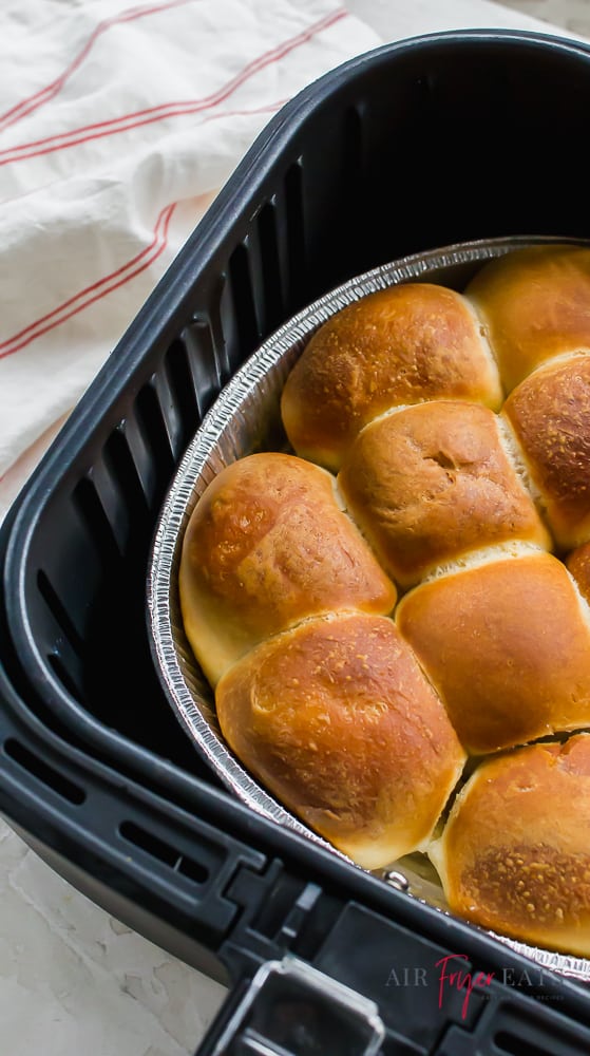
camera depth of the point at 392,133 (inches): 18
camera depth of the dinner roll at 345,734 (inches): 14
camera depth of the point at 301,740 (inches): 14
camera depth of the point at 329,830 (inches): 14
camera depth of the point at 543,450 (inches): 15
